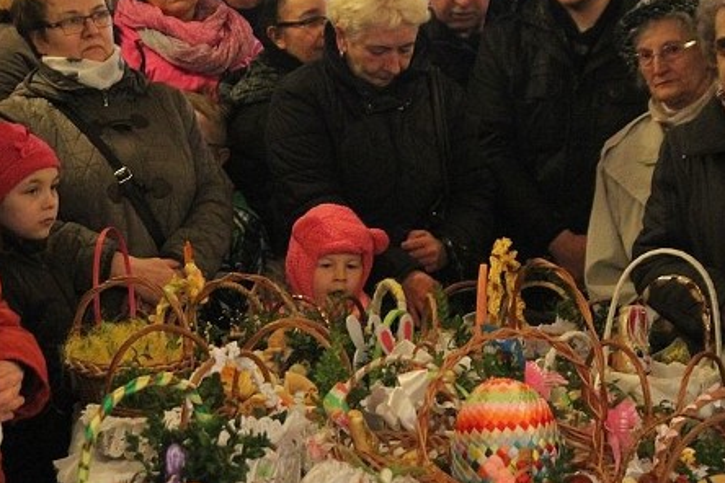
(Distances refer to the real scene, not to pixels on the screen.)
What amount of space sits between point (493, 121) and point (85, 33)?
123 cm

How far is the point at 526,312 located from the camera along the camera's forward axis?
4053mm

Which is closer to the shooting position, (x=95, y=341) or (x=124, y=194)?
(x=95, y=341)

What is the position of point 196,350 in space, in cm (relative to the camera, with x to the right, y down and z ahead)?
(-34, 22, 337)

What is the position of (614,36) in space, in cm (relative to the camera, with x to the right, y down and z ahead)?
(70, -57, 464)

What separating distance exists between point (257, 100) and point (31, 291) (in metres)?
1.29

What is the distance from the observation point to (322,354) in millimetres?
3456

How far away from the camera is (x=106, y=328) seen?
3440 mm

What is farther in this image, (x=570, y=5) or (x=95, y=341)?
(x=570, y=5)

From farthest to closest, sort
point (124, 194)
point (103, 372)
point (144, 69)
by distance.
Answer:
1. point (144, 69)
2. point (124, 194)
3. point (103, 372)

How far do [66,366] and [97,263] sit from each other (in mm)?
288

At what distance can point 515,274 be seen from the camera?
3.59 meters

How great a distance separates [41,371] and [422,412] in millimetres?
726

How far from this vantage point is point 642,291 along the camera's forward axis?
3.86 meters

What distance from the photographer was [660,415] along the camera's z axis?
2709 mm

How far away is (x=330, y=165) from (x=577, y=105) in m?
0.75

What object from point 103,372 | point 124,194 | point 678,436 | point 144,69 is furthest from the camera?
point 144,69

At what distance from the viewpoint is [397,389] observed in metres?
2.97

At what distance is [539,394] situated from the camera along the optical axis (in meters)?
2.80

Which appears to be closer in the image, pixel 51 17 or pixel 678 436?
pixel 678 436

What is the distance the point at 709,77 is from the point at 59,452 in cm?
191

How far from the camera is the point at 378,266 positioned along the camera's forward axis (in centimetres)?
432

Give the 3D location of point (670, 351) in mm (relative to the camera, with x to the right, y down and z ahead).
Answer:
(690, 248, 3743)
